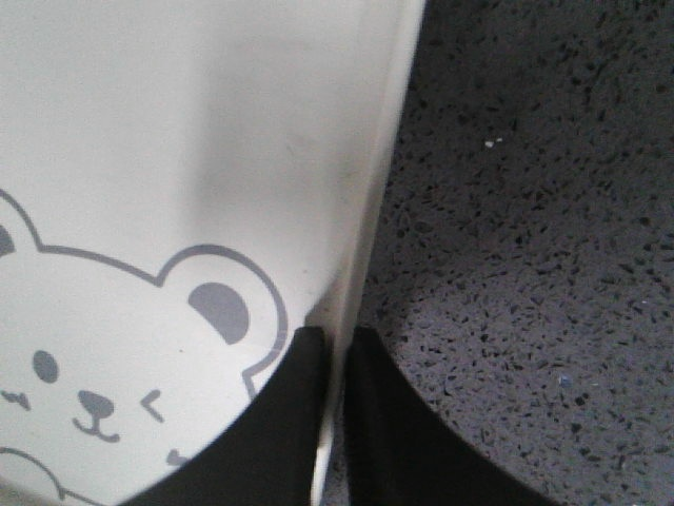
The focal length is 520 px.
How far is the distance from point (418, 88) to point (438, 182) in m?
0.025

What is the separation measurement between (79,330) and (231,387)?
5.5 centimetres

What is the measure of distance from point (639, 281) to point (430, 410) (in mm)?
80

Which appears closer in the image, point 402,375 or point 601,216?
point 402,375

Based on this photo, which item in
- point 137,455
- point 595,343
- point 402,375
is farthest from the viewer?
point 137,455

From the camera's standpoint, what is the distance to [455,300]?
14.2cm

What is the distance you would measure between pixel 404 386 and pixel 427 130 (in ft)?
0.234

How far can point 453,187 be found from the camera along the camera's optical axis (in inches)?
5.38

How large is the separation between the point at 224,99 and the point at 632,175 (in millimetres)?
100

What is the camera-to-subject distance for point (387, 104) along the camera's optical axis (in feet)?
0.386

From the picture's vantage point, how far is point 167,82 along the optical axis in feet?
0.393

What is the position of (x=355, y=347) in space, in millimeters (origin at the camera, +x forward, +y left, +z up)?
(104, -4, -22)

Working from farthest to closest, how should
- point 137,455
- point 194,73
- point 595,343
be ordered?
point 137,455 → point 595,343 → point 194,73

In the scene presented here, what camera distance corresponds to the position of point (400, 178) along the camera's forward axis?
139 mm

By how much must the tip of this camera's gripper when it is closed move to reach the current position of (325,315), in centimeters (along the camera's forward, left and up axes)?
(2.7, 0.3, 0.7)

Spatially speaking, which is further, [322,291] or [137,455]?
[137,455]

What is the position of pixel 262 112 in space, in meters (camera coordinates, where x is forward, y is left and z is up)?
(0.131, 0.019, 0.031)

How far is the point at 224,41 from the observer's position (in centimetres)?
11.0

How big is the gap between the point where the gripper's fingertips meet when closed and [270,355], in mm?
40

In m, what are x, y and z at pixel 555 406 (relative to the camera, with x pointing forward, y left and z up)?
(0.142, -0.059, -0.046)

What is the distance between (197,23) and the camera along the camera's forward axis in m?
0.109

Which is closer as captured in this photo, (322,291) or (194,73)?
(194,73)

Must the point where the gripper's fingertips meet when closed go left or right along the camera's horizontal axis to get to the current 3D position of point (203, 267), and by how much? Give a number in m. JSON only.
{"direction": "left", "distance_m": 0.040}

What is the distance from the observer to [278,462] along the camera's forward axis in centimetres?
6.7

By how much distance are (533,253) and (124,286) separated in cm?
12.1

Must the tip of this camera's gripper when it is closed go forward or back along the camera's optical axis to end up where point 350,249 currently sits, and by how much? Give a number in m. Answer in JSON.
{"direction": "forward", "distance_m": 0.022}

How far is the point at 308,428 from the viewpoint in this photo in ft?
0.250
